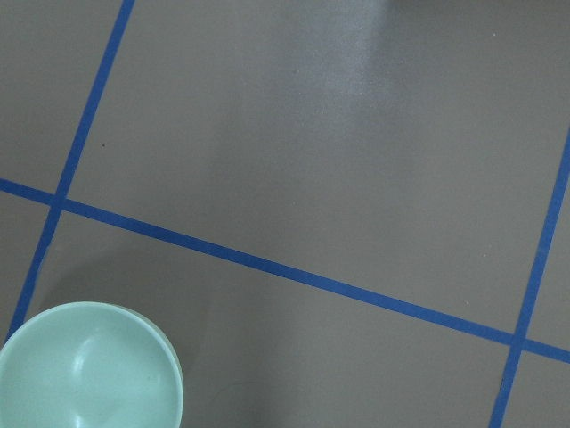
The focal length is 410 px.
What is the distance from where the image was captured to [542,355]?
1.128 feet

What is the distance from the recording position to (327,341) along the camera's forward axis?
342 mm

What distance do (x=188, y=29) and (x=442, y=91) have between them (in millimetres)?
224

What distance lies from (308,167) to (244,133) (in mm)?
62

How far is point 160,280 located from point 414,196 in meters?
0.225

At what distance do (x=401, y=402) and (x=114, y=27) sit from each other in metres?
0.399

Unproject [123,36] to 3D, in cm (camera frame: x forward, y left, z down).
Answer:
(35.2, 13.9, -15.1)

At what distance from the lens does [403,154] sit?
1.147ft

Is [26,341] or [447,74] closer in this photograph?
[26,341]

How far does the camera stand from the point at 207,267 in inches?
13.52

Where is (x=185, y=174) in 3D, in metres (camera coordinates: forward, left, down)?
(0.347, 0.084, -0.032)

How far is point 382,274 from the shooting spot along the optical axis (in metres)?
0.345

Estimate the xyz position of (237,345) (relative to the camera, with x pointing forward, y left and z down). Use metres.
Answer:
(0.341, 0.040, 0.110)

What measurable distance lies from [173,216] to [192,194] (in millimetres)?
24

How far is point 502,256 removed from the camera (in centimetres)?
34.7

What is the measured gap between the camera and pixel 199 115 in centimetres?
34.9

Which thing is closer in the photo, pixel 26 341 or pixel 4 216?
pixel 26 341

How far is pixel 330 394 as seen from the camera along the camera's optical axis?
1.117 ft

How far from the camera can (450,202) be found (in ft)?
1.143

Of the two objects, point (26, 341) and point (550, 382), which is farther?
point (550, 382)

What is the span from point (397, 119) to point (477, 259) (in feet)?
0.448
